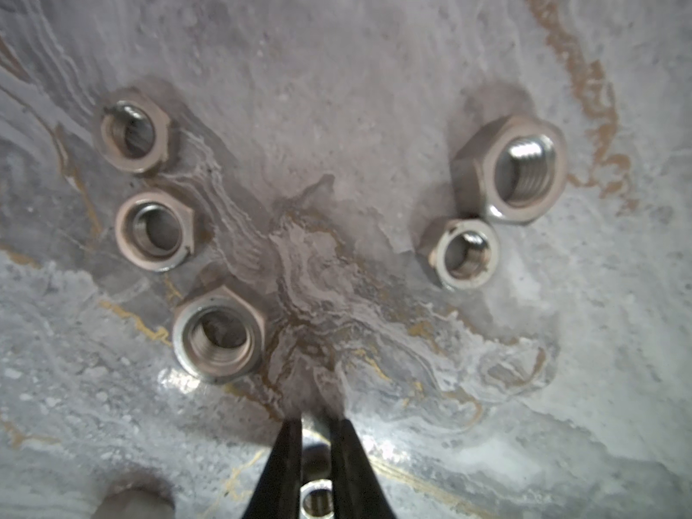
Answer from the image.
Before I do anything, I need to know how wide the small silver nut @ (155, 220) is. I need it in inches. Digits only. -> 0.7
